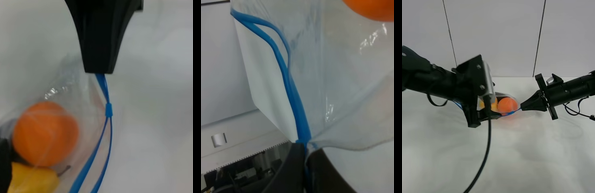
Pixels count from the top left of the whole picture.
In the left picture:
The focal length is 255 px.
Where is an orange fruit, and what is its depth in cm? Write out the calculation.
Pixel: (45, 134)
Edges: (22, 114), (67, 155)
Size in pixels = √((67 − 22)² + (155 − 114)²) = 61 px
Physical size ≈ 7.8 cm
Depth = focal length × physical size / size in pixels = 255 × 7.8 / 61 = 32.6 cm
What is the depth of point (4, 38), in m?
0.500
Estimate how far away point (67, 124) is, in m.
0.337
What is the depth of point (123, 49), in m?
0.392
